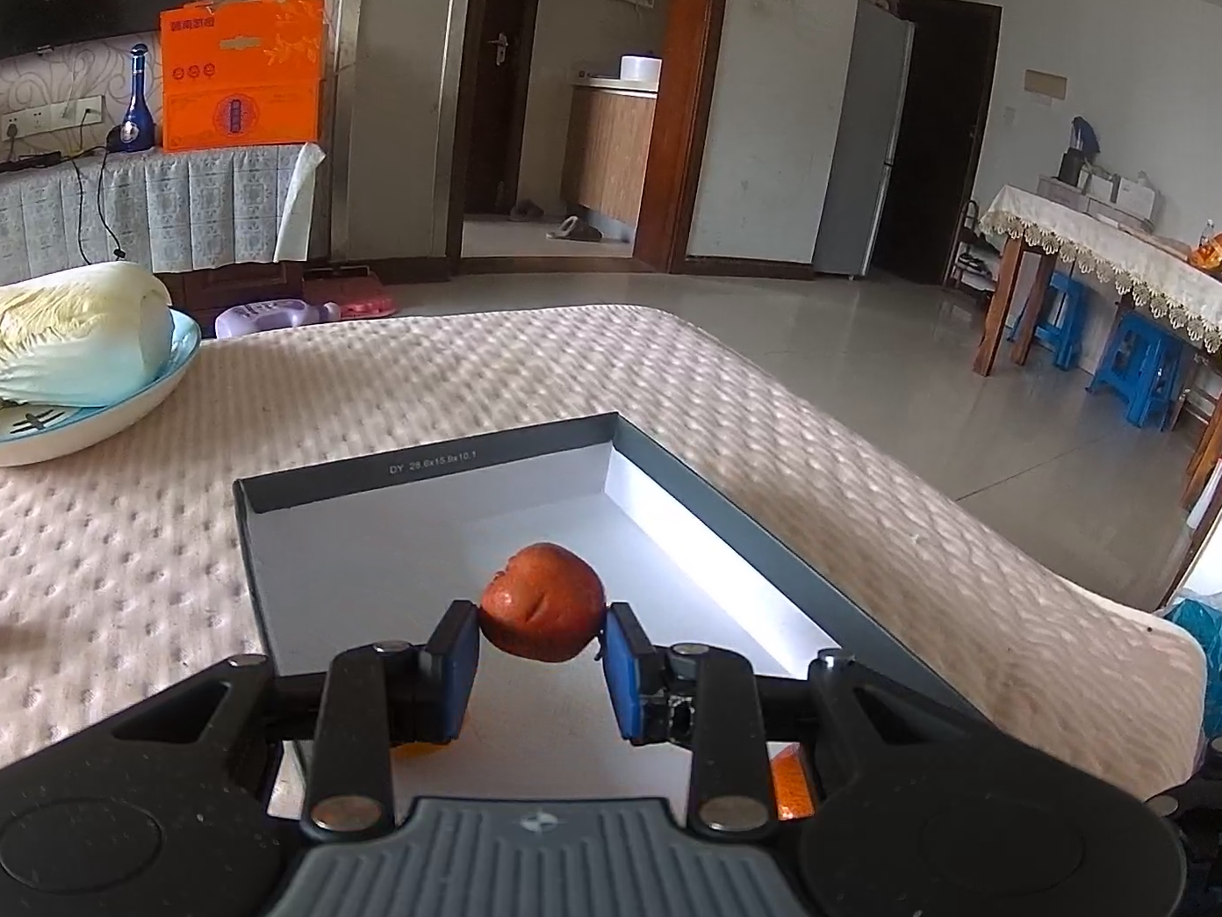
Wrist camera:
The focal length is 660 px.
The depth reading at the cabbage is 28 centimetres.
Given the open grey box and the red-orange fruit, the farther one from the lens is the open grey box.
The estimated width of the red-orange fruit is 3 centimetres.
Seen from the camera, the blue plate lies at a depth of 26 centimetres.
